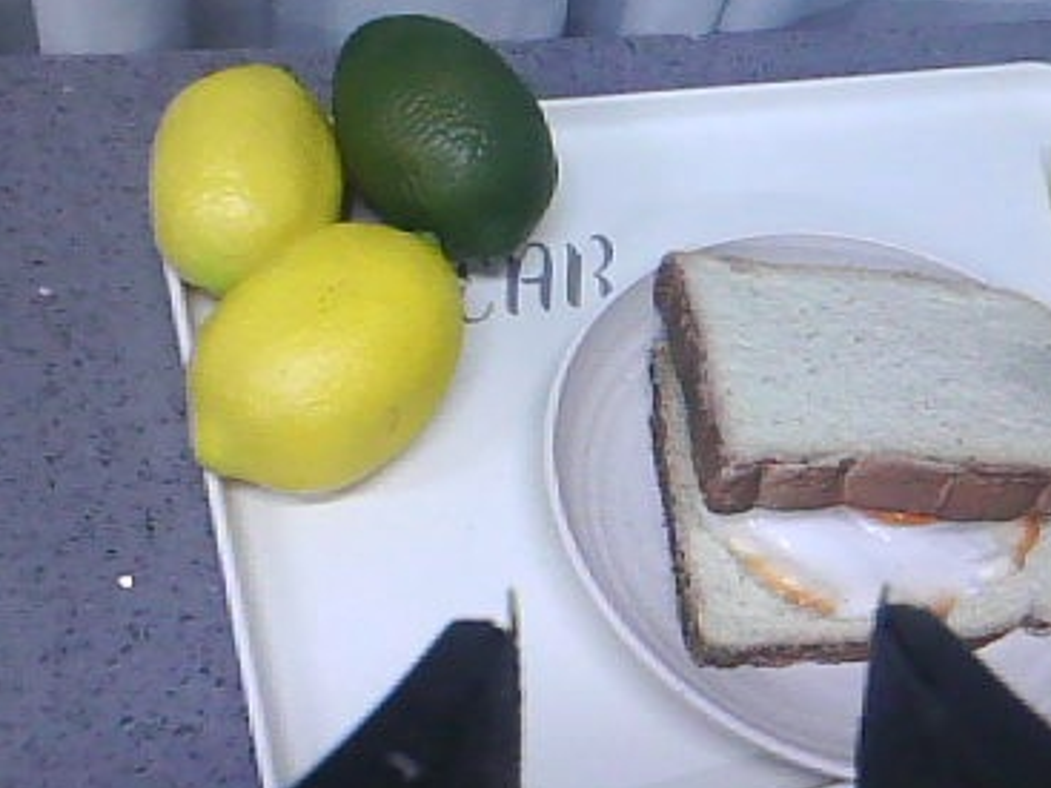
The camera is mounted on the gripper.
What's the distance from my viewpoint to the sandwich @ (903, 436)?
39.6 cm.
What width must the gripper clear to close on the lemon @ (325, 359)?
6.6 cm.
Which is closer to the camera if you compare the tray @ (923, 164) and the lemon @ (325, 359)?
The lemon.
